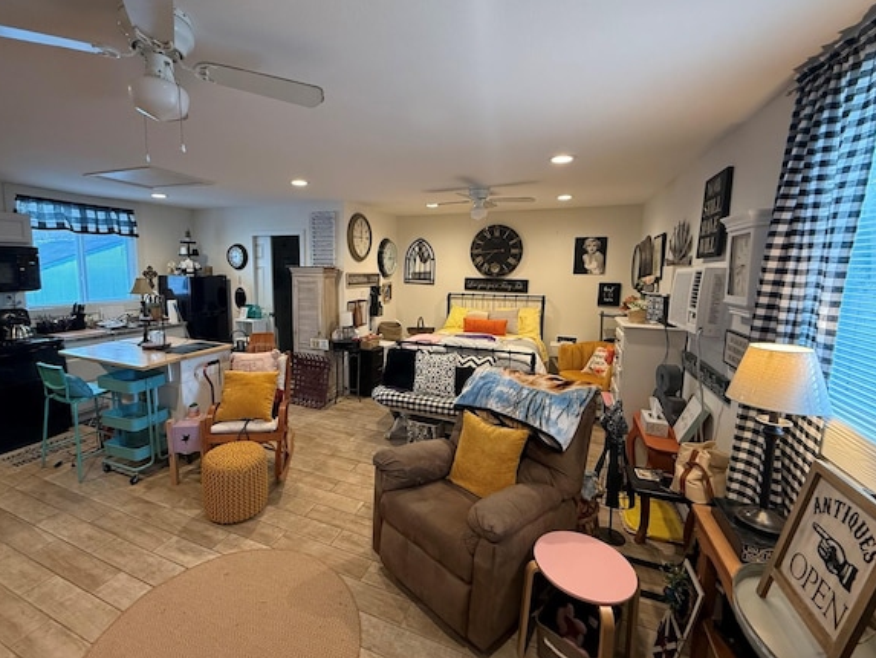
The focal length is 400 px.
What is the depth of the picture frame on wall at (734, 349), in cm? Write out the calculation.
Opposite edges: (740, 333), (730, 368)
Physical size ≈ 18.9 cm
Apparent size = √((740 − 730)² + (368 − 333)²) = 36 px
Depth = focal length × physical size / apparent size = 400 × 18.9 / 36 = 210.0 cm
